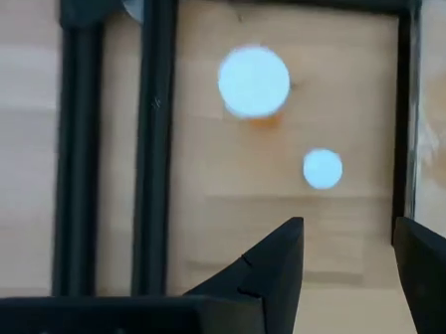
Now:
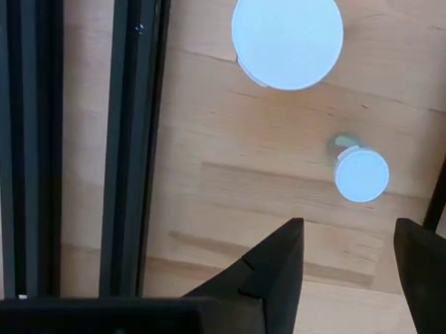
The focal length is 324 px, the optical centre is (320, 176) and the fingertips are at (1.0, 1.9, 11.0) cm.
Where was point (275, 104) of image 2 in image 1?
[257, 143]
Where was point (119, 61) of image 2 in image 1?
[143, 126]
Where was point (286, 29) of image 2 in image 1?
[253, 78]
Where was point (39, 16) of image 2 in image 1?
[89, 111]
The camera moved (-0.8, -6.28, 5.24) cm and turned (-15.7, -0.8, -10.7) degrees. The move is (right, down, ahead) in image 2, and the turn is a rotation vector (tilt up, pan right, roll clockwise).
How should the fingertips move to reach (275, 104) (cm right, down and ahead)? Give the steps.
Match in image 1: (257, 143)
Lens distortion: small
Without the rotation = (257, 143) rotated by (15.7, 0.8, 10.7) degrees = (274, 37)
Shift in y = 37 - 104 = -67 px
Pixels from centre = 37 - 176 = -139 px
Depth = (focal length * move down - pixels from centre * move ahead) / shift = (324 * (-6.28) - (-139) * 5.24) / (-67) = (-2034.72 - (-728.36)) / (-67) = -1306.36 / (-67) = 19.5 cm
Right of the camera = (x - centre x) * depth / focal length = (275 - 320) * 19.5 / 324 = -2.7 cm
Down from the camera = (y - centre y) * depth / focal length = (104 - 176) * 19.5 / 324 = -4.3 cm
From the fingertips = (right, down, depth) - fingertips = (-2.7, -4.3, 19.5) - (1.0, 1.9, 11.0) = (-3.7, -6.2, 8.5) cm
Between the fingers? no
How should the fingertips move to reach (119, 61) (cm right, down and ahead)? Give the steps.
Match in image 1: (143, 126)
Lens distortion: small
Without the rotation = (143, 126) rotated by (15.7, 0.8, 10.7) degrees = (154, -6)
Shift in y = -6 - 61 = -67 px
Pixels from centre = -6 - 176 = -182 px
Depth = (focal length * move down - pixels from centre * move ahead) / shift = (324 * (-6.28) - (-182) * 5.24) / (-67) = (-2034.72 - (-953.68)) / (-67) = -1081.04 / (-67) = 16.1 cm
Right of the camera = (x - centre x) * depth / focal length = (119 - 320) * 16.1 / 324 = -10.0 cm
Down from the camera = (y - centre y) * depth / focal length = (61 - 176) * 16.1 / 324 = -5.7 cm
From the fingertips = (right, down, depth) - fingertips = (-10.0, -5.7, 16.1) - (1.0, 1.9, 11.0) = (-11.0, -7.6, 5.1) cm
Between the fingers? no
